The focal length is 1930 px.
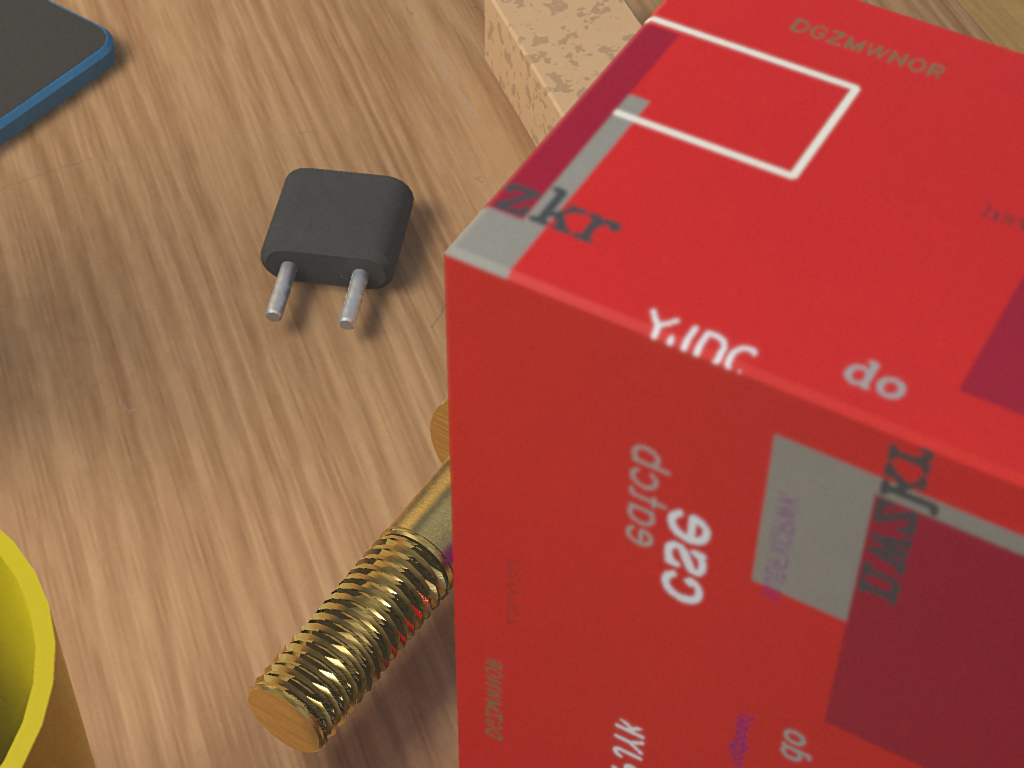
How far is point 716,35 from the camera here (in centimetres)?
23.1

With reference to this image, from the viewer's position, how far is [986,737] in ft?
0.699

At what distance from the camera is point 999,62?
22.8 centimetres

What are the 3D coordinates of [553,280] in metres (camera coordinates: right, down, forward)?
(0.004, -0.011, 0.203)

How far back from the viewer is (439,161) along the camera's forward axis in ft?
1.786

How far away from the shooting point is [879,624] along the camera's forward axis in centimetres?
21.0

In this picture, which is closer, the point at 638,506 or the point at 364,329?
the point at 638,506

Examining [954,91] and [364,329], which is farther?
[364,329]

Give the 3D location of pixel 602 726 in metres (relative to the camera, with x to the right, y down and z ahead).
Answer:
(0.012, 0.045, 0.254)

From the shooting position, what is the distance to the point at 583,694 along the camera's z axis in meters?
0.251

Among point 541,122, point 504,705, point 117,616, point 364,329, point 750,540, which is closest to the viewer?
point 750,540

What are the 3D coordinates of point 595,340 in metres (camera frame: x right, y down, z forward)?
(0.009, -0.005, 0.203)

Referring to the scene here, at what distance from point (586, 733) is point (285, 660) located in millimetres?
153

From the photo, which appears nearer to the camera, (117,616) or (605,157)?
(605,157)

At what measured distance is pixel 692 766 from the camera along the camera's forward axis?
9.79 inches

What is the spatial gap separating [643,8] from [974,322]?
410 millimetres

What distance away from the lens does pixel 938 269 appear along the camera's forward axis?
8.03 inches

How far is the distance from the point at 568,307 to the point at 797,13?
57mm

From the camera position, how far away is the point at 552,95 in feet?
1.717

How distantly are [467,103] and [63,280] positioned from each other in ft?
0.424

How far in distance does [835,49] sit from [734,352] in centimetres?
5.2

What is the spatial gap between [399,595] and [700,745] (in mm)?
173

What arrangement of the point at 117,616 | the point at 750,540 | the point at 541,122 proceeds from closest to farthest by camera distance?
1. the point at 750,540
2. the point at 117,616
3. the point at 541,122
